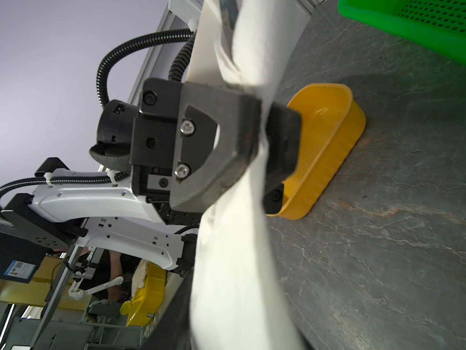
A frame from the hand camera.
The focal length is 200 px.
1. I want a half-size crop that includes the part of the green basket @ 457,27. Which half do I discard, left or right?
Left.
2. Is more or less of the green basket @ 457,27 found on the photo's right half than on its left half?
More.
